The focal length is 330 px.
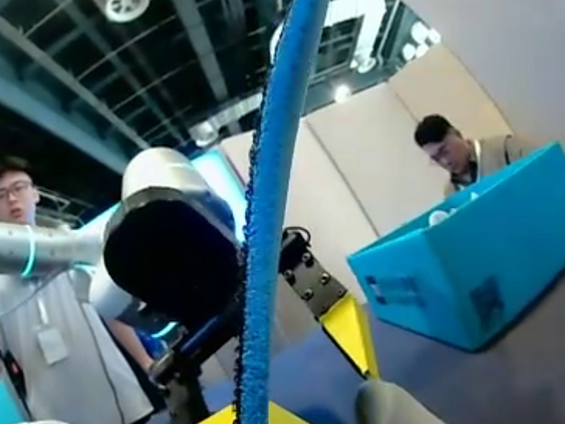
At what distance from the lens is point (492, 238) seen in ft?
0.984

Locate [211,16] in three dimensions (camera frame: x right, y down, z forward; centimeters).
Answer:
(-95.9, -304.5, 426.5)

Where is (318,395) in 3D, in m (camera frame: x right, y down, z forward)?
(0.055, 0.249, 0.399)

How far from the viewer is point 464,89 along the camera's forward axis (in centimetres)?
183.3

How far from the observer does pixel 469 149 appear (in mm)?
1308

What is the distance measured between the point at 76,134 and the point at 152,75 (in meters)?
1.564

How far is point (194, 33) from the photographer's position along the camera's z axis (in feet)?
14.387

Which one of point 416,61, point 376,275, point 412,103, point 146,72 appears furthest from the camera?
point 146,72

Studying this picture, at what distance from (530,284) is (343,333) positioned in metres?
0.299

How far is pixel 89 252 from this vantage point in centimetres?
64.7

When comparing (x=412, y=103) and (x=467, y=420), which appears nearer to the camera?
(x=467, y=420)

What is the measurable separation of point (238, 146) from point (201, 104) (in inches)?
173.82

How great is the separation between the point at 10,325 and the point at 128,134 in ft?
17.554

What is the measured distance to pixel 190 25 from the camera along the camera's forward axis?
4218mm

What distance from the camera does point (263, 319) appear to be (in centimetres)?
6.5

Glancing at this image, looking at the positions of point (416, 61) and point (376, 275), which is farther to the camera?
point (416, 61)

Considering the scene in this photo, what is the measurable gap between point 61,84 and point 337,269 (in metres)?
4.577

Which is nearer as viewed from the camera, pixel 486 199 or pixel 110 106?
pixel 486 199

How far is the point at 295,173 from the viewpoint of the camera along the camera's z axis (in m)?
2.144

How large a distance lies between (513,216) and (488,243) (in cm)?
5.3

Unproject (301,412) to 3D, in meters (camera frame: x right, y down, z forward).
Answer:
(0.030, 0.261, 0.372)

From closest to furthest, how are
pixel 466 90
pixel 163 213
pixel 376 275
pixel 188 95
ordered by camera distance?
pixel 163 213 → pixel 376 275 → pixel 466 90 → pixel 188 95

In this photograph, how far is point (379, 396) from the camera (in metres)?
0.092
